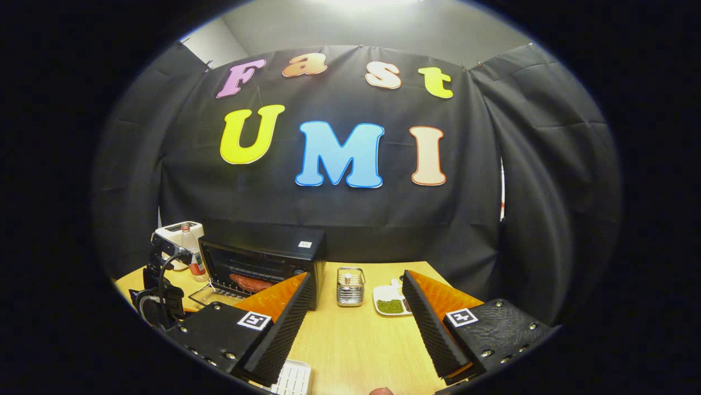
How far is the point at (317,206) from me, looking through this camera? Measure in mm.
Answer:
691 millimetres.
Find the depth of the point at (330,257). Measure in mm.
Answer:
695 millimetres.
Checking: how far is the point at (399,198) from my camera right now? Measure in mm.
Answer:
701 millimetres.
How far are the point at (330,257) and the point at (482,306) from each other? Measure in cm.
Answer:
68.9 centimetres.
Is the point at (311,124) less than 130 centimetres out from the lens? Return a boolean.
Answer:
True
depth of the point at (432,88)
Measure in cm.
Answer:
70.5 centimetres.
